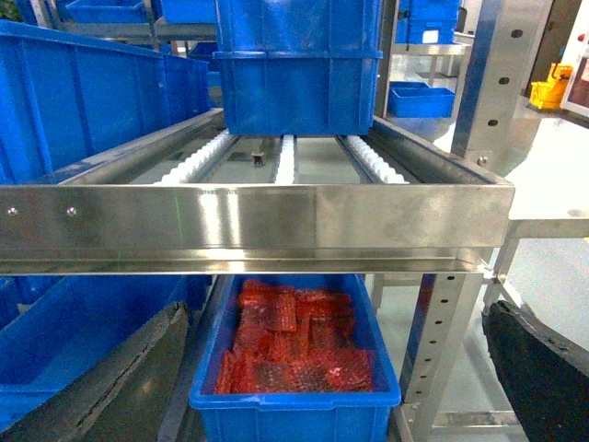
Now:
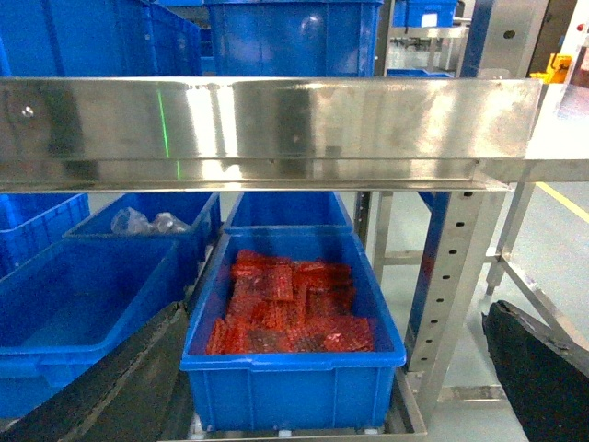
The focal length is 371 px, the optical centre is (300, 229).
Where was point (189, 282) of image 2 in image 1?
[196, 307]
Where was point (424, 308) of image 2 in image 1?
[419, 346]
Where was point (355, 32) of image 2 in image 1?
[356, 85]
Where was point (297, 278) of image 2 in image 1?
[300, 308]
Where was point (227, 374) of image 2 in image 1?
[236, 412]
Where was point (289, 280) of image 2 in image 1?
[293, 310]
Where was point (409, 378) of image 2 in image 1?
[405, 408]
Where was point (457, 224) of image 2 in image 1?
[448, 278]
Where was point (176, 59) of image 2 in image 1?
[186, 100]
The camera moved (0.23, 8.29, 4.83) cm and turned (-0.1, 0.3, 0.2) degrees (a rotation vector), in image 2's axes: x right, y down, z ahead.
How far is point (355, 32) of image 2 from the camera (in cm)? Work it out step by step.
Same point in image 1: (356, 85)
Lens distortion: small
Without the rotation = (356, 85) rotated by (0.1, -0.3, -0.2) degrees = (354, 84)
Shift in y = 84 - 32 = 52 px
Pixels from centre = 84 - 229 = -145 px
Depth = (focal length · move down - pixels from centre · move ahead) / shift = (371 · 8.29 - (-145) · 4.83) / 52 = (3075.59 - (-700.35)) / 52 = 3775.94 / 52 = 72.6 cm
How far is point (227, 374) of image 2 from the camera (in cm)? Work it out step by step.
Same point in image 1: (236, 412)
Lens distortion: small
Without the rotation = (236, 412) rotated by (0.1, -0.3, -0.2) degrees = (235, 412)
Shift in y = 412 - 374 = 38 px
Pixels from centre = 412 - 229 = 183 px
Depth = (focal length · move down - pixels from centre · move ahead) / shift = (371 · 8.29 - 183 · 4.83) / 38 = (3075.59 - 883.89) / 38 = 2191.7 / 38 = 57.7 cm
